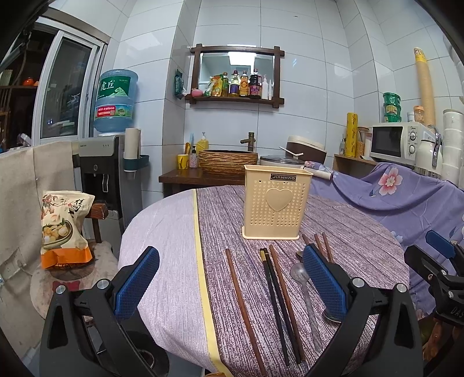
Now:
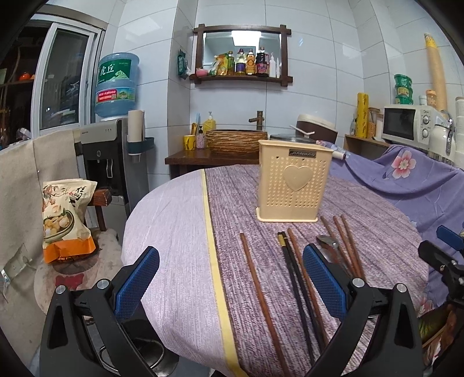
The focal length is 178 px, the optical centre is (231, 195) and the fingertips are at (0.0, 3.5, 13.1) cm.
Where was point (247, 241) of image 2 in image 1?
[232, 256]
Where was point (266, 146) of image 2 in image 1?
[250, 171]
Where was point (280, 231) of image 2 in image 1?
[262, 247]
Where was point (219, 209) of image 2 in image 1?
[208, 227]
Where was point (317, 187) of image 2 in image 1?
[297, 208]
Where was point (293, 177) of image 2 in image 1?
[274, 199]
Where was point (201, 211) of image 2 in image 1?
[191, 228]
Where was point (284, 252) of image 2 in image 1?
[265, 266]
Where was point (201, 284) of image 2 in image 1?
[190, 291]
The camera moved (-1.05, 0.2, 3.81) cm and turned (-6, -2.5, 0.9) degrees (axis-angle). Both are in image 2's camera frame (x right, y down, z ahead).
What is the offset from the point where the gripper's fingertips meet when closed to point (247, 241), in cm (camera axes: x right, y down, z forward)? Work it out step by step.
Same point in image 1: (232, 256)
Lens distortion: small
Without the rotation = (232, 256) rotated by (6, 2.5, -0.9) degrees = (240, 236)
Disparity in x = 240 - 247 = -7 px, too small to triangulate
Depth by eye ~ 29.6 cm
Right of the camera ~ 2.7 cm
Down from the camera ~ 7.9 cm
Offset = (right, down, depth) - fingertips = (2.7, 7.9, 29.6) - (0.0, 3.5, 13.1) = (2.7, 4.4, 16.5) cm
Between the fingers? no
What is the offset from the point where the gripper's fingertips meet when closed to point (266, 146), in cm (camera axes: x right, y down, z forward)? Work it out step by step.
Same point in image 1: (250, 171)
Lens distortion: small
Without the rotation = (250, 171) rotated by (6, 2.5, -0.9) degrees = (258, 151)
Disparity in x = 258 - 266 = -8 px, too small to triangulate
Depth by eye ~ 29.4 cm
Right of the camera ~ 5.9 cm
Down from the camera ~ -8.3 cm
Offset = (right, down, depth) - fingertips = (5.9, -8.3, 29.4) - (0.0, 3.5, 13.1) = (5.9, -11.8, 16.3) cm
Between the fingers? no
